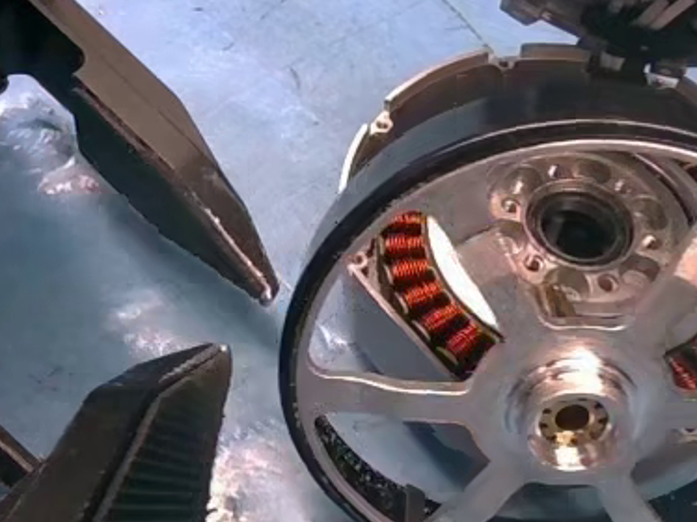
Looking at this photo, what's the depth of point [681, 334]? No need to be exact. Write numbers in words.

four inches

Which is farther away in this picture, point [615, 368] or point [280, 27]?

point [280, 27]

Depth estimate for the spoked rotor near [576, 366], please. No need to be exact. Write numbers in words.

four inches

From the camera's point of view, how much farther is point [116, 245] than point [606, 213]? No need to be exact. Write numbers in words.

two inches

Estimate the distance between the camera and point [632, 233]. No need to be exact. Write numbers in words.

five inches

